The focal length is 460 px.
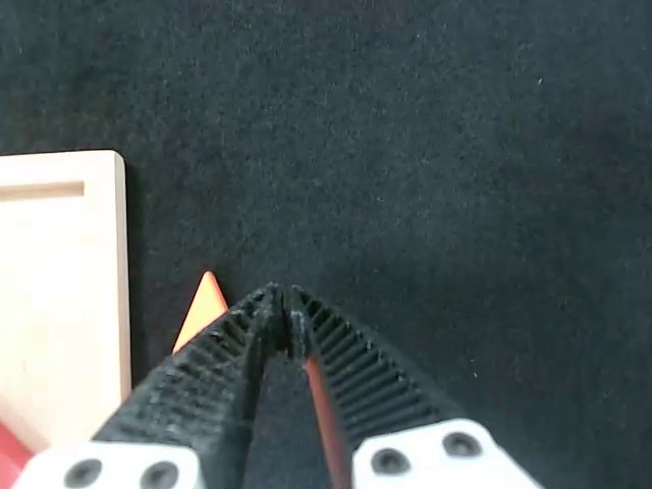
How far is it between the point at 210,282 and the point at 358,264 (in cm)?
4.9

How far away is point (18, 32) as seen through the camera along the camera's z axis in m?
0.168

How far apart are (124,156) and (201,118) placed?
0.029 metres

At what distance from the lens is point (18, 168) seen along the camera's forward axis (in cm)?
15.3

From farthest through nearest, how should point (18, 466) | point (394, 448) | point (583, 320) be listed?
point (583, 320), point (18, 466), point (394, 448)

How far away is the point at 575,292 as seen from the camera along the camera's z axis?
0.521 ft

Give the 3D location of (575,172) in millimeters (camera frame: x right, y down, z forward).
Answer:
(91, -23, 166)

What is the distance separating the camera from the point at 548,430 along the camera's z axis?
0.151m

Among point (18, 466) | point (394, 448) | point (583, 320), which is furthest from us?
point (583, 320)

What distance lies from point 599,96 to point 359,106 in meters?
0.089

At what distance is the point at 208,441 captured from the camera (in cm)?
7.8

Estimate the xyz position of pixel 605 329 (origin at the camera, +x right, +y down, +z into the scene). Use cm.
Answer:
(9.7, 3.1, 15.7)

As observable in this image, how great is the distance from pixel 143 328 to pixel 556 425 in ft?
0.456

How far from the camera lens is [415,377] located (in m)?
0.094

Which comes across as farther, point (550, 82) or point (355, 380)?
point (550, 82)

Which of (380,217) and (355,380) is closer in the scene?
(355,380)

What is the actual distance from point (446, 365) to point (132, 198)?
120mm

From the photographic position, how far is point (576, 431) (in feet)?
0.497

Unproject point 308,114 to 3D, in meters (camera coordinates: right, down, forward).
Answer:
(-0.004, -0.044, 0.167)

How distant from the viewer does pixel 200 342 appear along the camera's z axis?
10.5cm

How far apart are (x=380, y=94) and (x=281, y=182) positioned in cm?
4.9

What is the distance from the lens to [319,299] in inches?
4.88

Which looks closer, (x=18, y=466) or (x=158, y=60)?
(x=18, y=466)
